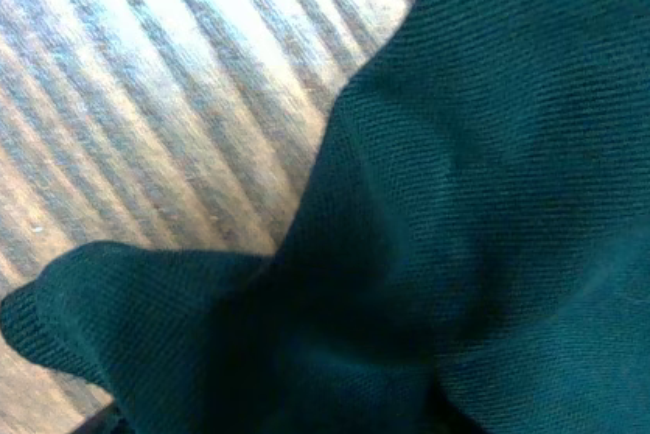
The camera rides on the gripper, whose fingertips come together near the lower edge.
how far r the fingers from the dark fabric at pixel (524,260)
~53 mm
